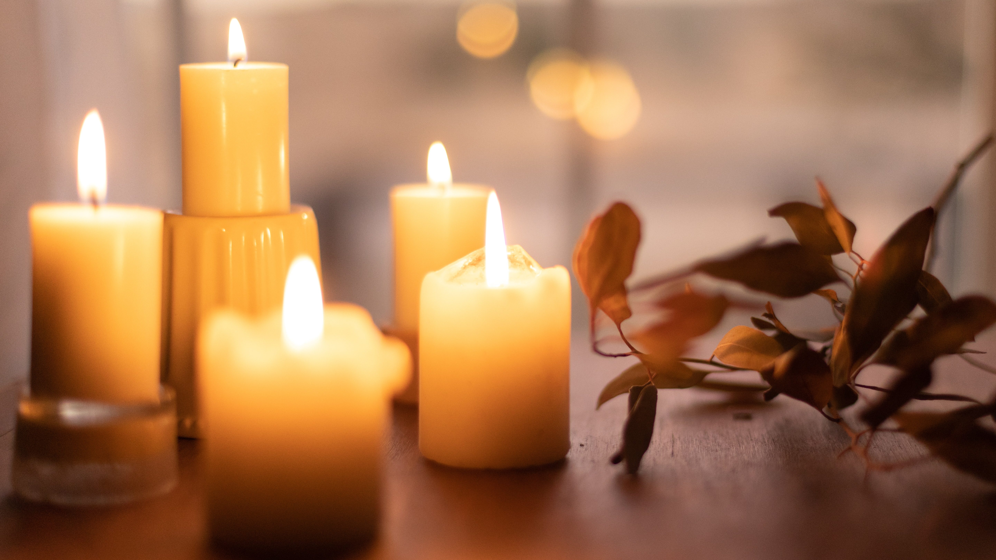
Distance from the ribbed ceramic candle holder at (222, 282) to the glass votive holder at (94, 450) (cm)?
about 12.2 cm
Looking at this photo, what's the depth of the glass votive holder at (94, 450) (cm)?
about 61.7 cm
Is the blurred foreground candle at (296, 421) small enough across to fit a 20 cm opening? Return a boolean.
true
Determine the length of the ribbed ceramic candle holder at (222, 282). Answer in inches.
about 4.3 in
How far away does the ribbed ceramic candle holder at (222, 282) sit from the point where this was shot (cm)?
about 70.6 cm
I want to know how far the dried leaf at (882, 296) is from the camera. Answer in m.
about 0.630 m
